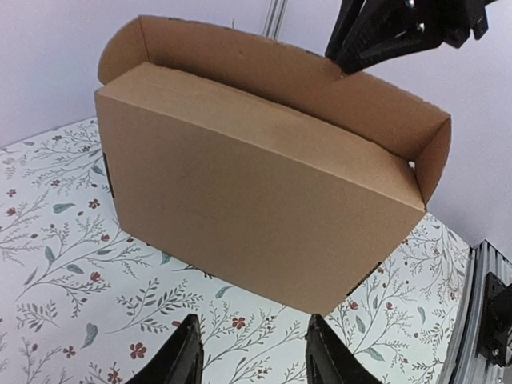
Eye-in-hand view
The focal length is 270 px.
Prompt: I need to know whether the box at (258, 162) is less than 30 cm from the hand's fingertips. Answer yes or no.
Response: yes

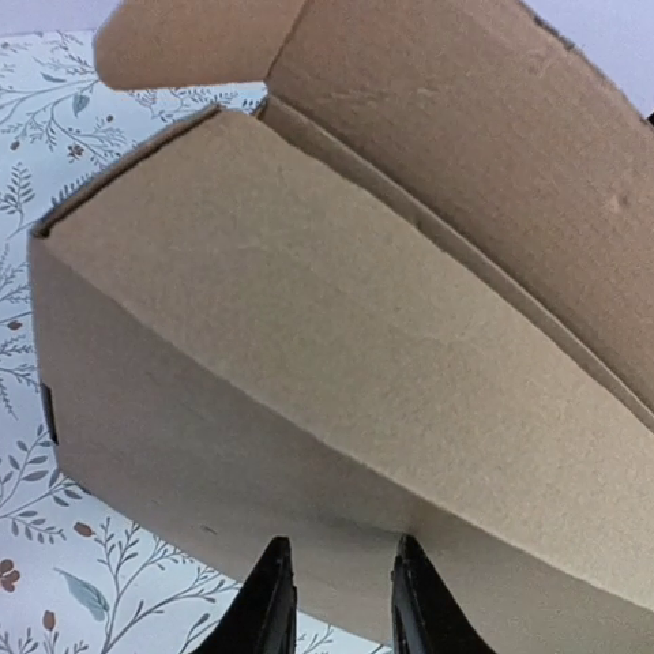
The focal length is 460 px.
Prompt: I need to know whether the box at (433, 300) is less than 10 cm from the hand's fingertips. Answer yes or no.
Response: yes

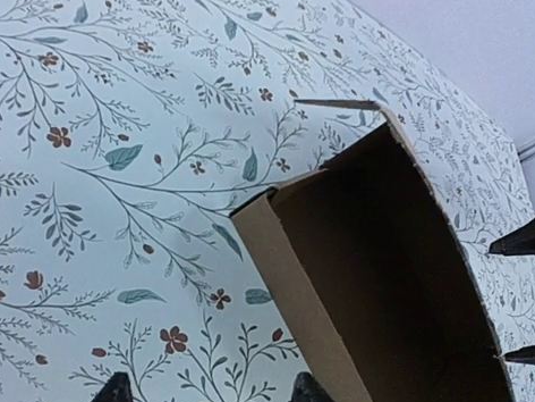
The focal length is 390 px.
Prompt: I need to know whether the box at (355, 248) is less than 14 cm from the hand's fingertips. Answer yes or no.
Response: no

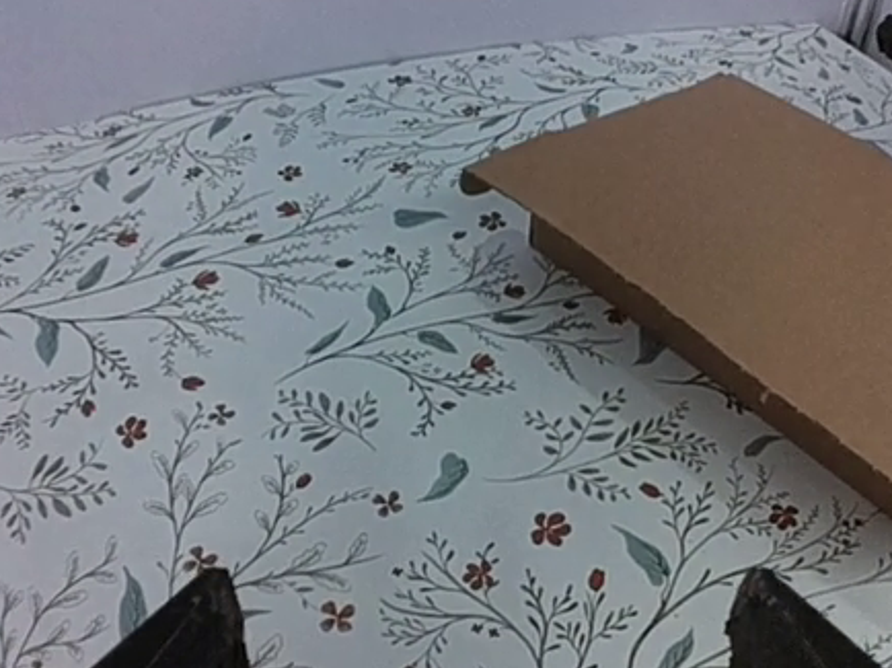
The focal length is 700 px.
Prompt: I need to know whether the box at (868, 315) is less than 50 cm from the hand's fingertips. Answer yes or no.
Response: yes

